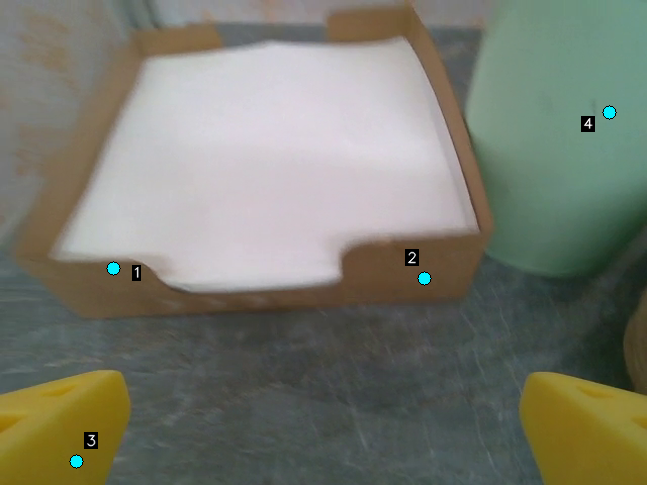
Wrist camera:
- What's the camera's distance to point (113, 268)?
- 0.173 m
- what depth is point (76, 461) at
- 0.076 m
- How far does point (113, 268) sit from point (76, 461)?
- 0.111 m
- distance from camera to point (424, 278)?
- 0.184 m
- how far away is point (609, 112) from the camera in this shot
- 0.138 m
